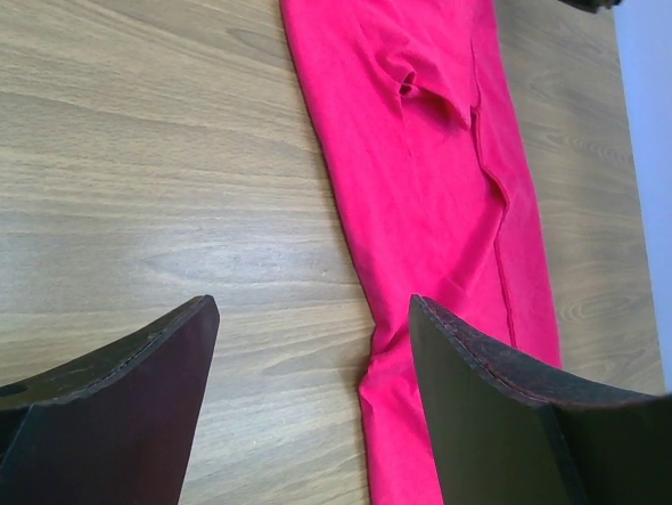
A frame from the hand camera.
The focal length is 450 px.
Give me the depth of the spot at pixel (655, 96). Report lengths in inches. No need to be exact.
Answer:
28 in
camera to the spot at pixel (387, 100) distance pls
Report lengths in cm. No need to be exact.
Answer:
35 cm
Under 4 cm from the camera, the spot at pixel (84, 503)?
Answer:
nope
